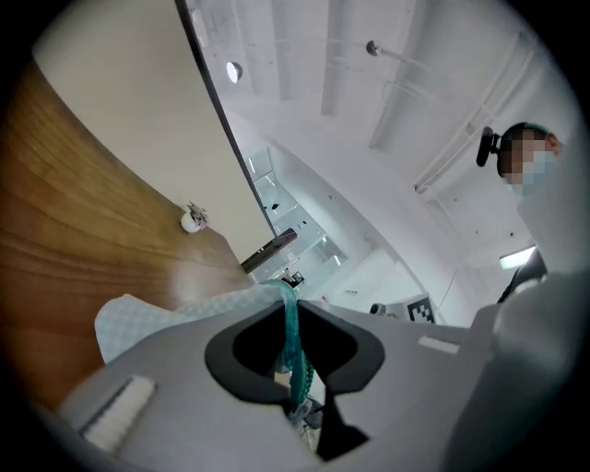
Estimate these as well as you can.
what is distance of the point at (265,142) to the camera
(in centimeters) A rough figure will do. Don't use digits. three hundred ten centimetres
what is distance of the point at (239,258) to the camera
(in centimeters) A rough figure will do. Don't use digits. one hundred six centimetres
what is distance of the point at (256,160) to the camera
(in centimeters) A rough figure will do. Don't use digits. three hundred fifty centimetres
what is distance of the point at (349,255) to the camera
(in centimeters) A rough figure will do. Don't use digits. three hundred forty-four centimetres
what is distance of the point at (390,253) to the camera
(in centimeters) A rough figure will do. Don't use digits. one hundred seventy-eight centimetres
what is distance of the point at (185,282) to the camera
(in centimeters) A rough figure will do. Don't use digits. twenty-two centimetres
